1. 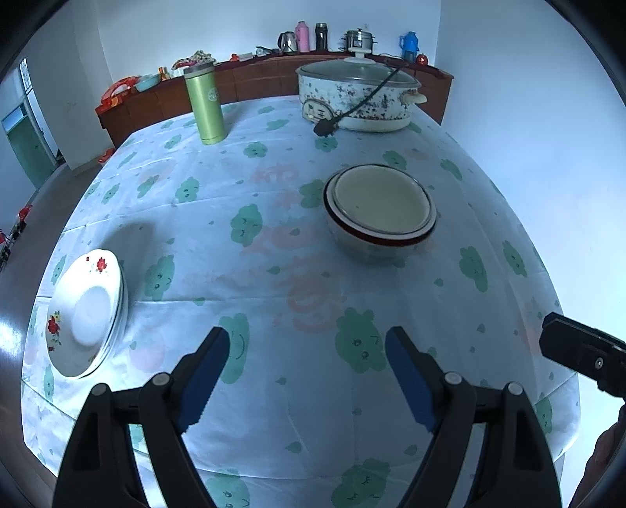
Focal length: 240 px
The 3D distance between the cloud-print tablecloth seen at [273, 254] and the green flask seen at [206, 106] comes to 0.355 meters.
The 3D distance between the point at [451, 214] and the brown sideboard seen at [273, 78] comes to 2.059 meters.
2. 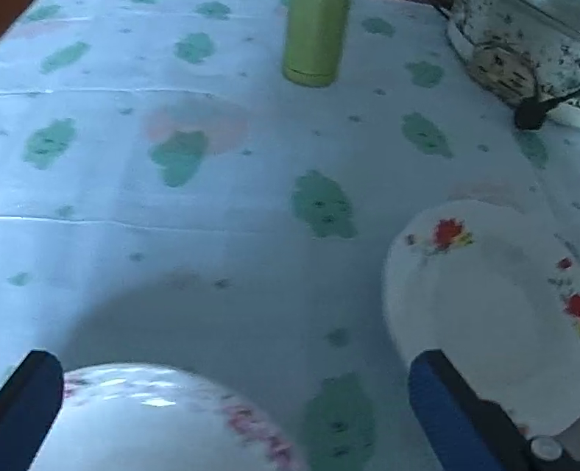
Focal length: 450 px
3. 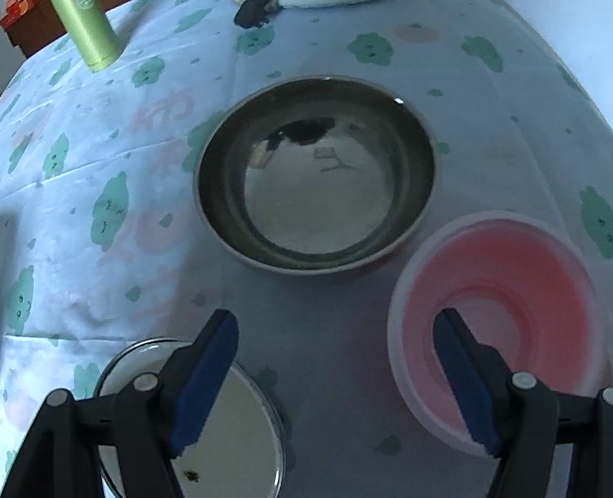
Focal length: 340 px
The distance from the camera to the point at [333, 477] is 0.151 meters.
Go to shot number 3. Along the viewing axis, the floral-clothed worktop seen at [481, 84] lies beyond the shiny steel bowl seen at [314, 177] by 0.057 meters.
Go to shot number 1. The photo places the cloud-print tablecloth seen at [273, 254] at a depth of 0.274 meters.
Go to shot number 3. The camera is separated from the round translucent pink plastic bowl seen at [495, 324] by 0.171 meters.
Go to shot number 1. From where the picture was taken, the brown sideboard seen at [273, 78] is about 1.569 meters away.
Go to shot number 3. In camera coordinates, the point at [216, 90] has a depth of 0.283 meters.
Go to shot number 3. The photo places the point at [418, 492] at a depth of 0.140 meters.
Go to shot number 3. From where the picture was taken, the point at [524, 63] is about 0.257 meters away.
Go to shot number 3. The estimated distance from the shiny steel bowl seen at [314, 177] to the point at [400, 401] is 0.136 meters.
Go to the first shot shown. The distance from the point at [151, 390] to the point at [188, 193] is 0.357 meters.
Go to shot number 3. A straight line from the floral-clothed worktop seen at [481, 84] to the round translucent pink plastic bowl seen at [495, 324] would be 0.215 meters long.
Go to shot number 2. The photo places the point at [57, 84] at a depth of 0.401 meters.
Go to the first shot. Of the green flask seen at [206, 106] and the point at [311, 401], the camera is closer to the point at [311, 401].
